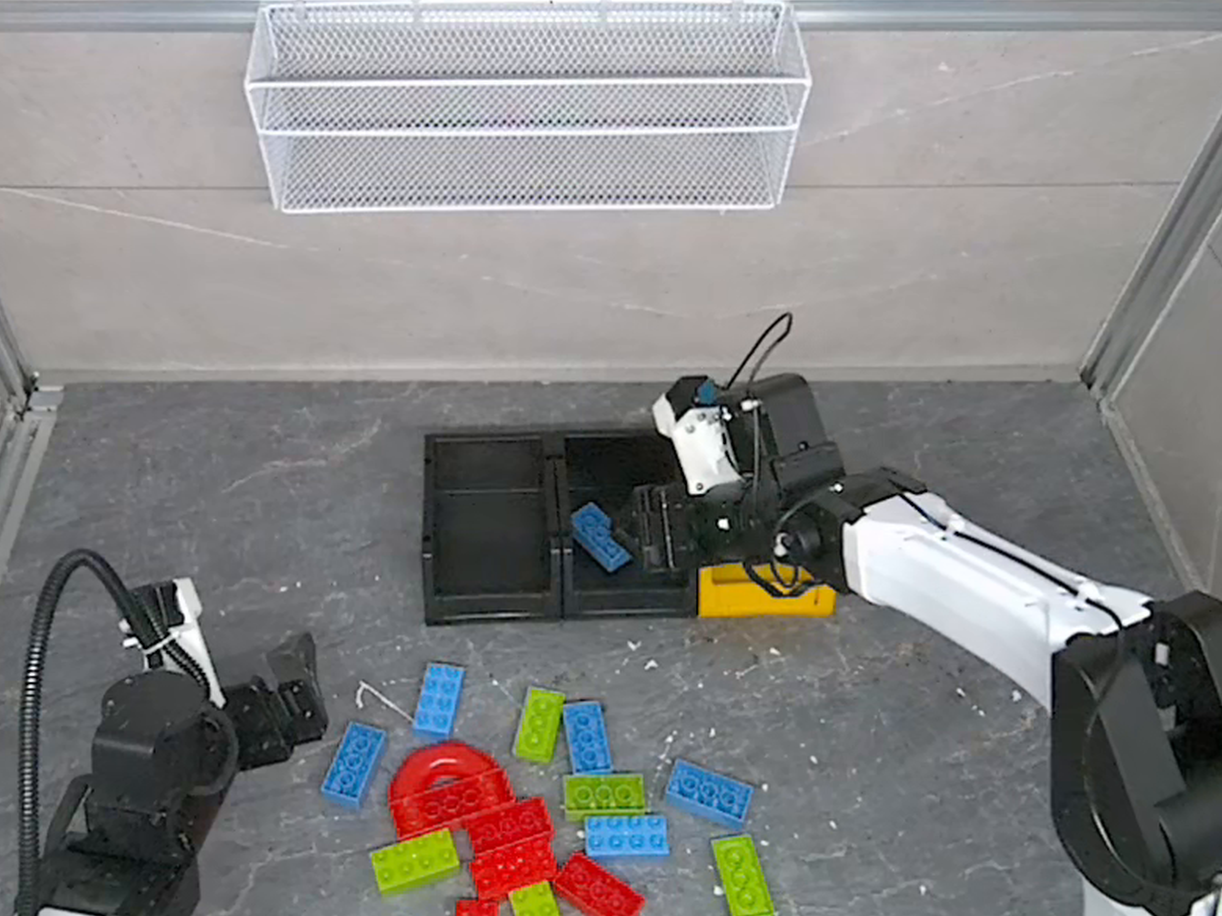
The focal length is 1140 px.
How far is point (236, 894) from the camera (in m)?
0.88
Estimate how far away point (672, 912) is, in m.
0.87
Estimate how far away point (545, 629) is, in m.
1.03
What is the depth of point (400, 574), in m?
1.07
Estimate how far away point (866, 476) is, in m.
0.74
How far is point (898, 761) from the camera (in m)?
0.95
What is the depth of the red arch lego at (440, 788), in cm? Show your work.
Edges: (386, 814), (493, 761)
Physical size ≈ 9.5 cm
Size in pixels = √((493 - 386)² + (814 - 761)²) = 119 px
Distance from the camera = focal length · physical size / size in pixels = 1140 · 9.5 / 119 = 91.0 cm
